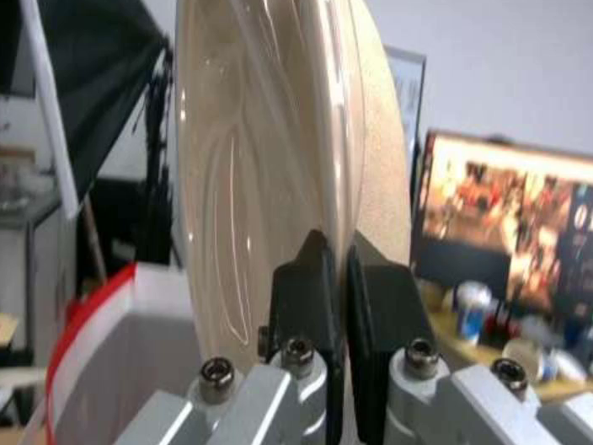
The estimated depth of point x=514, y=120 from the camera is 2.971 metres.
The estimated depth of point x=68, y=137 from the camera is 1.086 metres.
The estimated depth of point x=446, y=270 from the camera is 1.174 metres.
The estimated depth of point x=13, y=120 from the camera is 2.229 metres.
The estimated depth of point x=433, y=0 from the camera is 2.745 metres.
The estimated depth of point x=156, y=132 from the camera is 1.768 metres.
